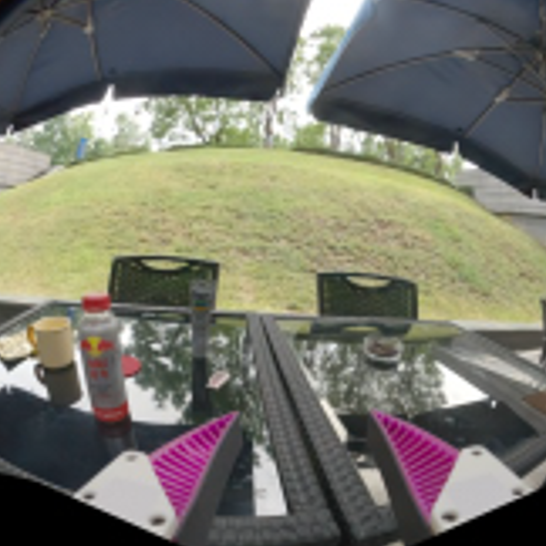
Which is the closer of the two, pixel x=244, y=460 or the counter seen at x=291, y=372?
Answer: Pixel x=244, y=460.
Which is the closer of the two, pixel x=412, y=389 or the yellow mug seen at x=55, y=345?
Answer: The yellow mug seen at x=55, y=345.
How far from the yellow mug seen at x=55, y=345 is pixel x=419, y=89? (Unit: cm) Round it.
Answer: Around 225 cm.
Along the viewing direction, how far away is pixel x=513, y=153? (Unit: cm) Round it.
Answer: Around 186 cm.
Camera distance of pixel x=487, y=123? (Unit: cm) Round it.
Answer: Around 165 cm.
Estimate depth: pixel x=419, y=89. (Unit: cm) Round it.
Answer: Around 153 cm.
